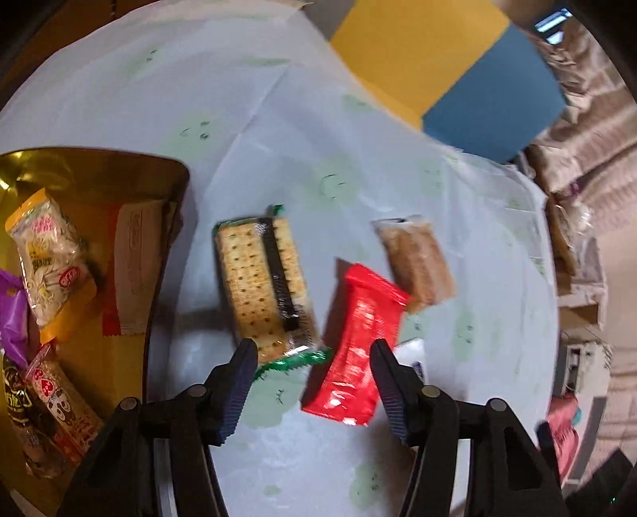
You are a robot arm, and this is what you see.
**Question:** Looking at this photo, what's the depth of the surface at [281, 384]?
(A) 16.2 cm
(B) 31.7 cm
**Answer:** A

**Question:** Looking at this photo, what's the depth of the surface at [403, 297]?
(A) 19.7 cm
(B) 32.3 cm
**Answer:** A

**Question:** Looking at this photo, what's the depth of the surface at [223, 224]?
(A) 10.5 cm
(B) 15.7 cm
**Answer:** B

**Question:** Looking at this photo, what's the depth of the surface at [293, 438]?
(A) 10.2 cm
(B) 15.7 cm
(C) 24.1 cm
**Answer:** B

**Question:** Looking at this photo, what's the depth of the surface at [404, 255]?
(A) 20.6 cm
(B) 6.1 cm
(C) 37.7 cm
(D) 11.2 cm
**Answer:** A

